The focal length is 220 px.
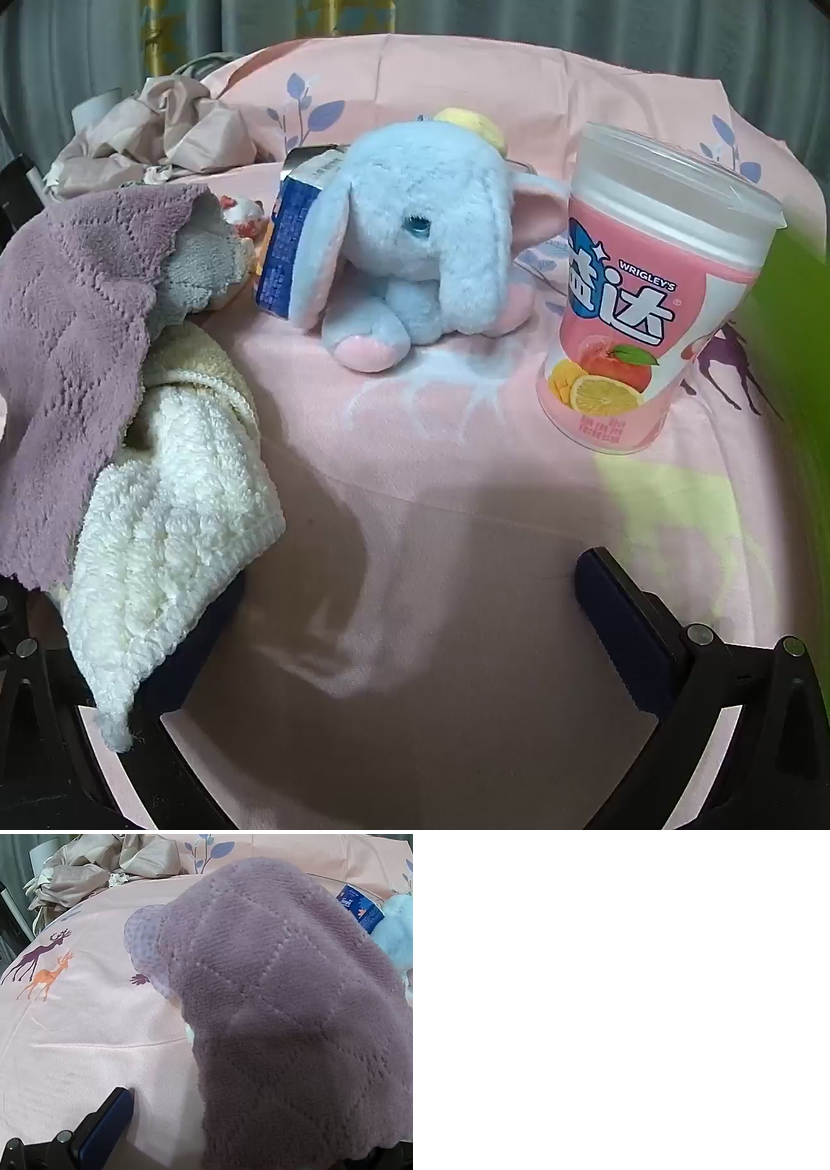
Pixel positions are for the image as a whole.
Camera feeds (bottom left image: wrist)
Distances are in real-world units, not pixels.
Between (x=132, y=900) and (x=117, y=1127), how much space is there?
34.6cm

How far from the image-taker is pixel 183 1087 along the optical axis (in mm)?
117

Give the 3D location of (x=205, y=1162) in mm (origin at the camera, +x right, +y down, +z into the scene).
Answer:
(-2, 76, 83)

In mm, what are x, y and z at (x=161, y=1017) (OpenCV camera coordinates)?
(-32, 11, 154)

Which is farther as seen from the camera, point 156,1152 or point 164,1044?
point 164,1044

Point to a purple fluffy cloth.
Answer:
[289,1016]

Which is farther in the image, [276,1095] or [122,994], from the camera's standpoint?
[122,994]

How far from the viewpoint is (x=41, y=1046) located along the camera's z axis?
0.459ft

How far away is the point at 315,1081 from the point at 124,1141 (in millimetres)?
101

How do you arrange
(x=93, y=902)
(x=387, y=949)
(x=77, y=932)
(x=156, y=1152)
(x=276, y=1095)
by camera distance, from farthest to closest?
(x=93, y=902), (x=77, y=932), (x=387, y=949), (x=156, y=1152), (x=276, y=1095)

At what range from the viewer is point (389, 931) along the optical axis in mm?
126

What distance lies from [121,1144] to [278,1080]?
91 millimetres

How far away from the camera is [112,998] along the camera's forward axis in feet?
0.560

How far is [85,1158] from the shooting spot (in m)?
0.058

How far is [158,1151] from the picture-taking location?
91mm

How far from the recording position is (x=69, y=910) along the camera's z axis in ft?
1.155

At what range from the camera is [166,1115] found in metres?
0.105

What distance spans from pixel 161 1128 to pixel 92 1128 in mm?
40
